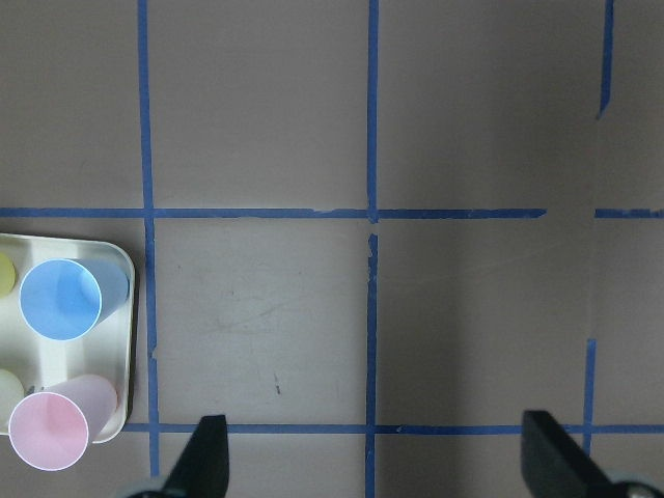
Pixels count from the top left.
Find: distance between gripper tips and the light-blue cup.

443 millimeters

